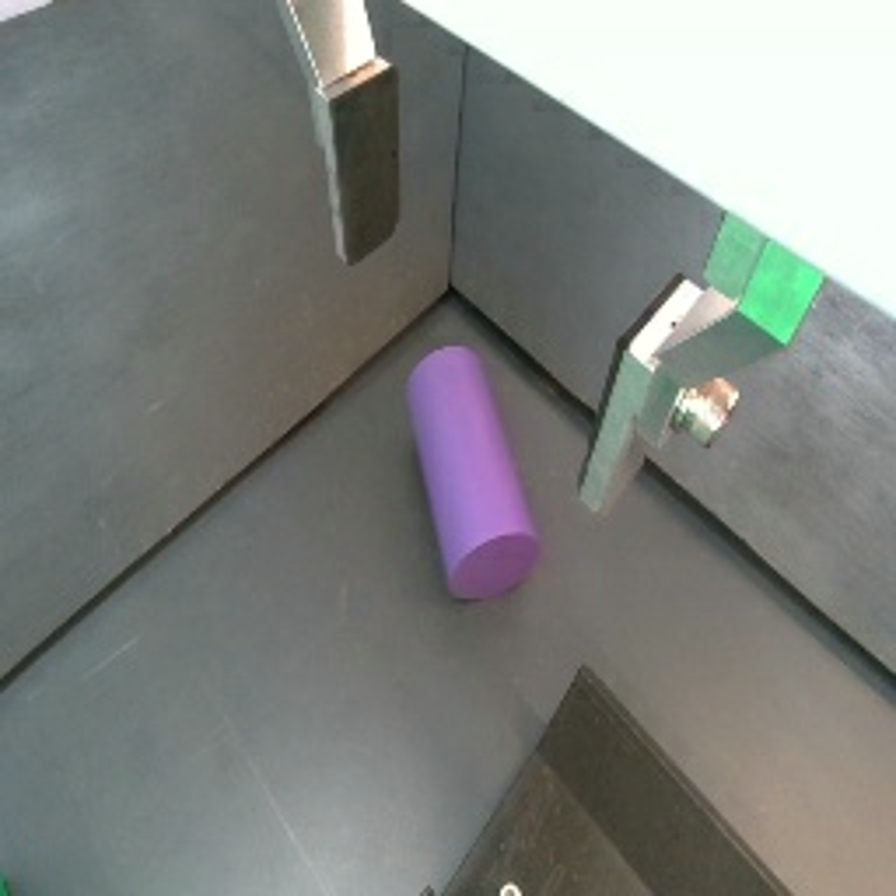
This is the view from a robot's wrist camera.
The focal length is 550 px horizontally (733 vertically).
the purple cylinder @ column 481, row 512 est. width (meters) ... 0.05
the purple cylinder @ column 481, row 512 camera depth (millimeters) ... 274
